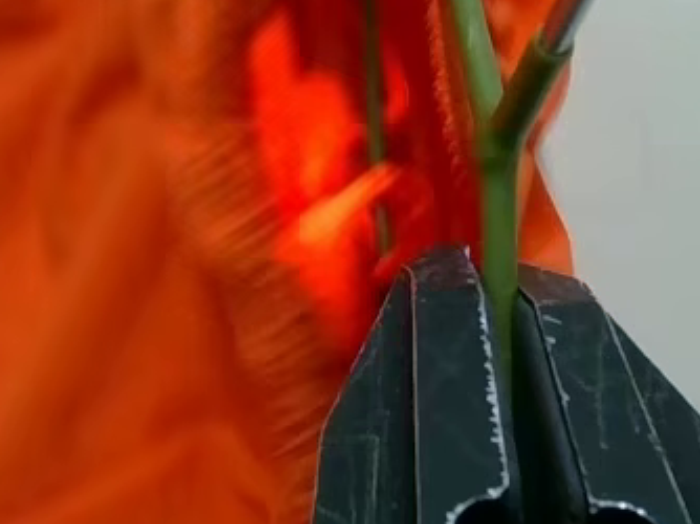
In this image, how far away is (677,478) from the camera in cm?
6.1

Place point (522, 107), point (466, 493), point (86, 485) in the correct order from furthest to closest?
point (86, 485), point (522, 107), point (466, 493)

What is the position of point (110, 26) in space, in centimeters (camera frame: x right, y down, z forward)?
(-5.4, -5.3, 19.0)

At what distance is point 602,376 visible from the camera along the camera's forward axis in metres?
0.07

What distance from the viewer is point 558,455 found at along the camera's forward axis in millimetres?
63

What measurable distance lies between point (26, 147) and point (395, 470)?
14.9cm

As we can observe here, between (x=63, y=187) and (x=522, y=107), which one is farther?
(x=63, y=187)

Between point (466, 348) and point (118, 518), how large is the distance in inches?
4.25

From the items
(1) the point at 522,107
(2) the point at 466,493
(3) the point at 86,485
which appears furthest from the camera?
(3) the point at 86,485

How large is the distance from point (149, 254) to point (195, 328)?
1.9 centimetres

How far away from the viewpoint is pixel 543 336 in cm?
7.1

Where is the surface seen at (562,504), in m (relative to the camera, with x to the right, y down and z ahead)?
(0.016, 0.018, 0.061)

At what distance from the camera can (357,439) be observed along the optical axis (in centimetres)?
6.6

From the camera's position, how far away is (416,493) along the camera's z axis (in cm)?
6.1

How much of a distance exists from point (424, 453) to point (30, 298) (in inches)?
5.19

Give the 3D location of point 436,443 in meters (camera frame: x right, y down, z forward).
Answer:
(0.007, 0.014, 0.063)

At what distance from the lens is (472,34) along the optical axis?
96 mm

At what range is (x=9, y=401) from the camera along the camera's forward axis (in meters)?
0.16

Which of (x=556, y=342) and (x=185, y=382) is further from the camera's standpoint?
(x=185, y=382)

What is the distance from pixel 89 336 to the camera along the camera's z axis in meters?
0.17

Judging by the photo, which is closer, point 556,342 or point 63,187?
point 556,342

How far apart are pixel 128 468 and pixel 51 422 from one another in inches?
0.67
